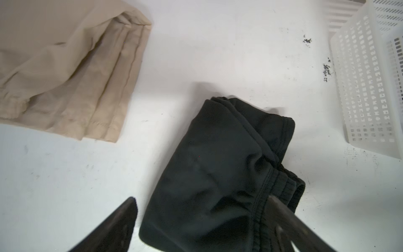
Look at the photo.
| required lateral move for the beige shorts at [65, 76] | Left |
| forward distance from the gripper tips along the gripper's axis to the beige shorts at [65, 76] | 6.6 inches |
